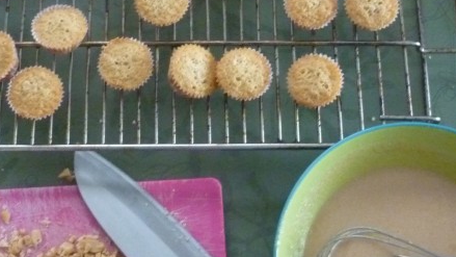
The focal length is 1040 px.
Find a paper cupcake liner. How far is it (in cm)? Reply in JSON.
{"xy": [58, 46], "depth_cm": 78.9}
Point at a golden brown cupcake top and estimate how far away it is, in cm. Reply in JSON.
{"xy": [35, 93], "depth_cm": 77.7}
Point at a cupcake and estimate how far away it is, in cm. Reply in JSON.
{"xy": [243, 73], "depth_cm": 77.4}
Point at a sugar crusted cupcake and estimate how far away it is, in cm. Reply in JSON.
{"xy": [59, 28], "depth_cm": 78.9}
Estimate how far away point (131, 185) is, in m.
0.770
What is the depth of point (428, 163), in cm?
73.9
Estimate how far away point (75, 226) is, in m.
0.787
